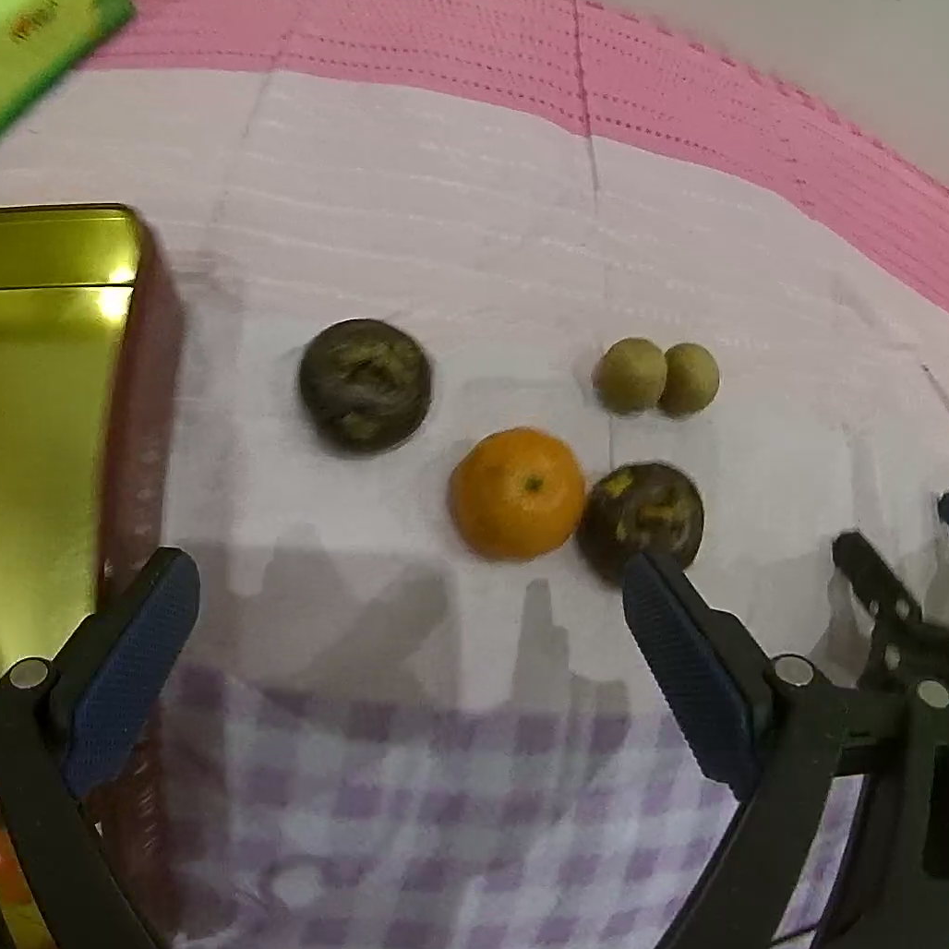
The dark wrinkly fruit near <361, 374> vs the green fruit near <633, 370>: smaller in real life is the green fruit.
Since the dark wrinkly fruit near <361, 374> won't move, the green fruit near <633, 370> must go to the left in the image to meet it.
